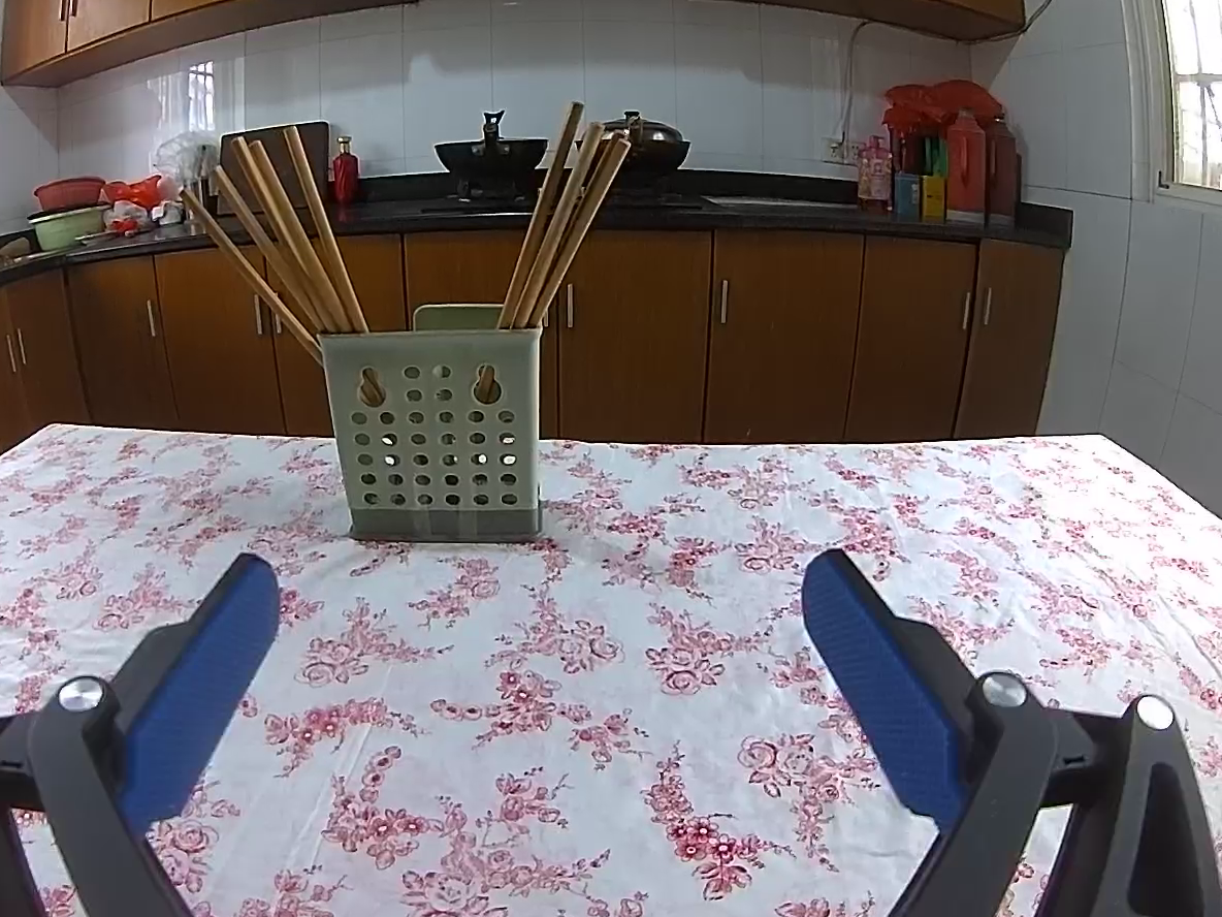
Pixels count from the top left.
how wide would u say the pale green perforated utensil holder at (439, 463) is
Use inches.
5.0 inches
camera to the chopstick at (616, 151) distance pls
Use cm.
29.9 centimeters
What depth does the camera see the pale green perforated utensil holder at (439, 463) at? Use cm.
38.9 centimeters
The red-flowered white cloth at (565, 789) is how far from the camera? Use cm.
22.2 centimeters
